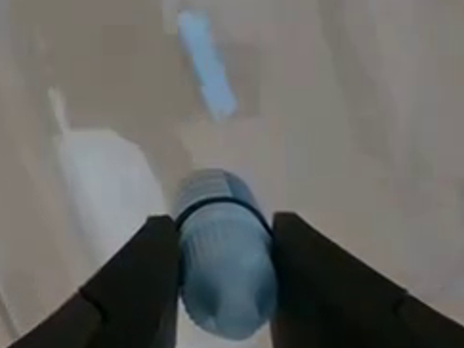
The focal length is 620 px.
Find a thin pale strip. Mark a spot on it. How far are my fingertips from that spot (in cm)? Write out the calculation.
Where the fingertips would meet: at (225, 238), depth ≈ 11.0 cm
Thin pale strip: at (207, 64), depth ≈ 21.8 cm
Forward = object depth − fingertip depth = 21.8 − 11.0 = 10.8 cm
Right of the fingertips ≈ 0.4 cm
Down from the fingertips ≈ -4.2 cm
Straight-line distance = √(forward² + right² + down²) = √(10.8² + 0.4² + (-4.2)²) = 11.6 cm
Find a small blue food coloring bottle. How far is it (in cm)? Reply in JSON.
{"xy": [224, 266], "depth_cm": 9.3}
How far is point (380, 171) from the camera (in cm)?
23.4
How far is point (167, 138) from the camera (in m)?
0.221
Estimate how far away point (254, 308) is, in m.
0.092
